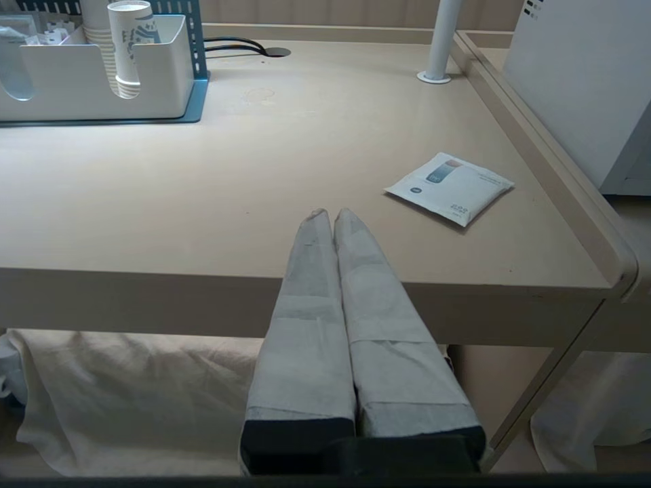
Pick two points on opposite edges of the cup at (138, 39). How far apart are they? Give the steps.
True size ≈ 5.8 cm
Opposite edges: (113, 43), (158, 37)
Size in pixels = √((158 − 113)² + (43 − 37)²) = 45 px
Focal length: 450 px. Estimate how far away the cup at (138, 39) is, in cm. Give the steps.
Distance = focal length × true size / size in pixels = 450 × 5.8 / 45 = 58.0 cm
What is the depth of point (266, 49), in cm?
87.8
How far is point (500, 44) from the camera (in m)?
0.895
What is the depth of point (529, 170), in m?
0.554
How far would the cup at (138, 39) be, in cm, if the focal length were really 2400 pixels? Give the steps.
Distance = focal length × true size / size in pixels = 2400 × 5.8 / 45 = 309.3 cm
